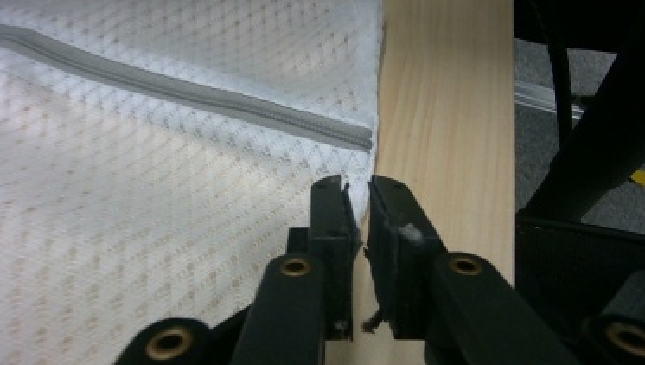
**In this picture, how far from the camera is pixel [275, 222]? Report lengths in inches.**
5.0 in

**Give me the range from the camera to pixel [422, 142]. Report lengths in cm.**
15.5 cm

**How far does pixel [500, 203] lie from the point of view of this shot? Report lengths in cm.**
14.4 cm

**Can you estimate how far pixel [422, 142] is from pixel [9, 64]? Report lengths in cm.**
17.7 cm

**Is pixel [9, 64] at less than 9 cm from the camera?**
no

